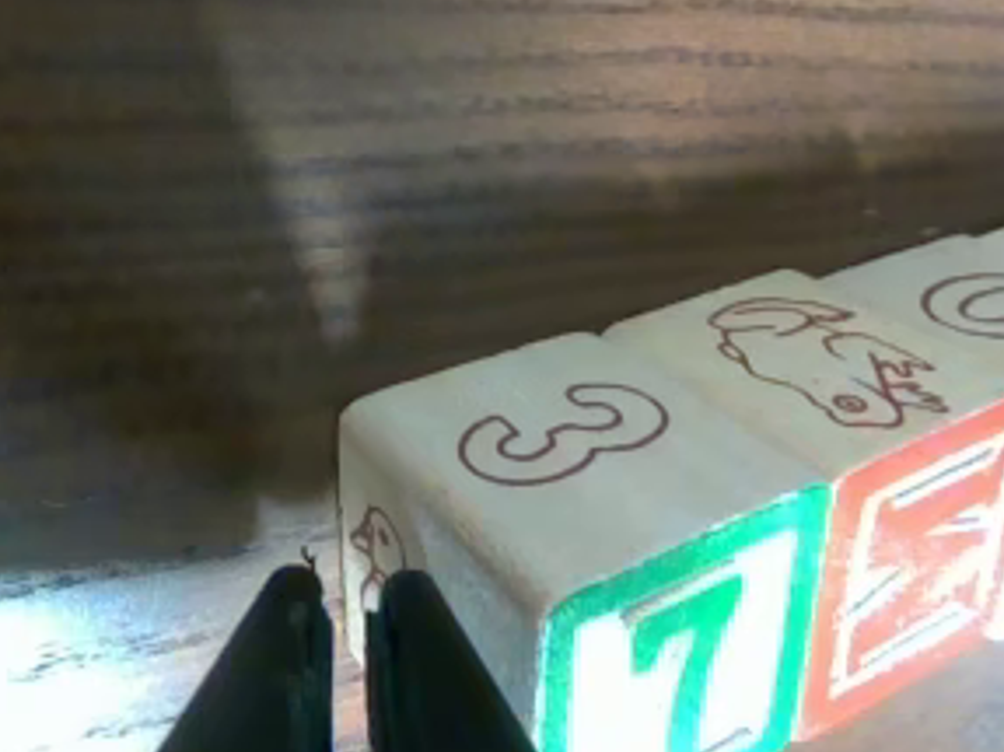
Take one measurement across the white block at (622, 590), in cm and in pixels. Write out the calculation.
Physical size ≈ 4.6 cm
Endpoints: (363, 400), (792, 714)
Size in the image = sqrt((792 - 363)^2 + (714 - 400)^2) = 532 px
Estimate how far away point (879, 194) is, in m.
0.135
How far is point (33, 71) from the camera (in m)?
0.080
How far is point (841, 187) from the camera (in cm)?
13.1
